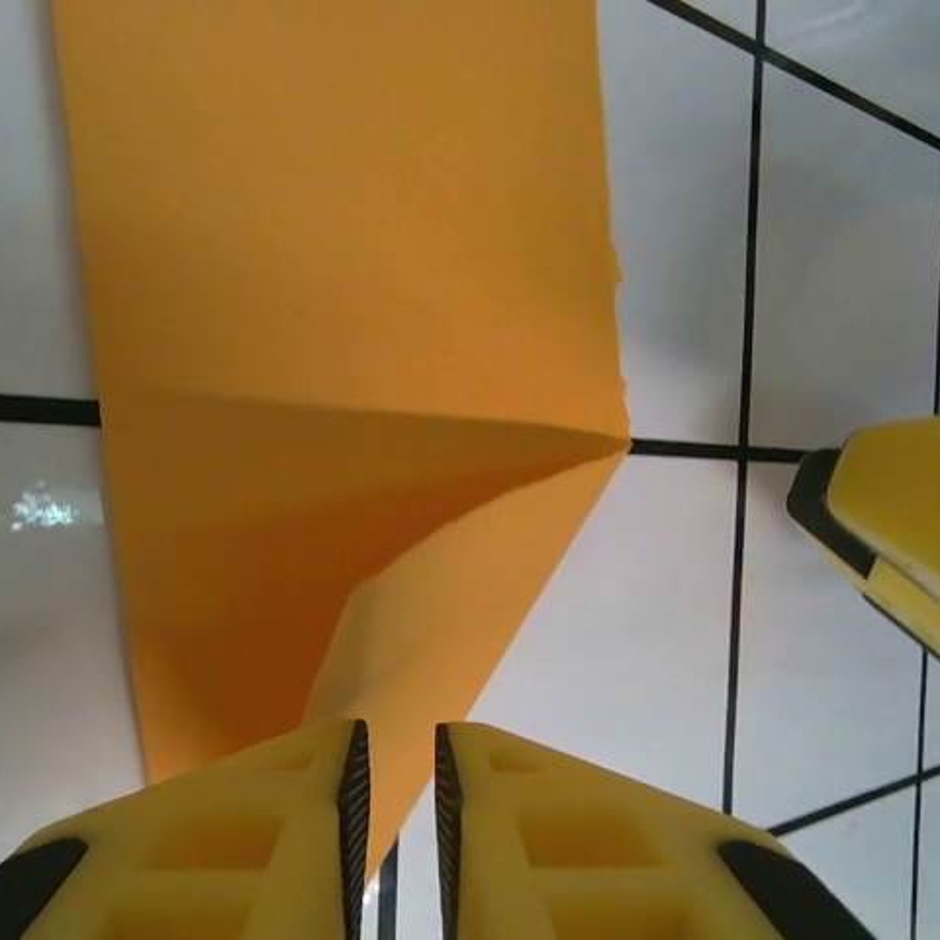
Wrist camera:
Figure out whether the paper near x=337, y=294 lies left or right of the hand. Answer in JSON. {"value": "left"}
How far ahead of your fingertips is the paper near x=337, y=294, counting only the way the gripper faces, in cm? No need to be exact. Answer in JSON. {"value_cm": 6}
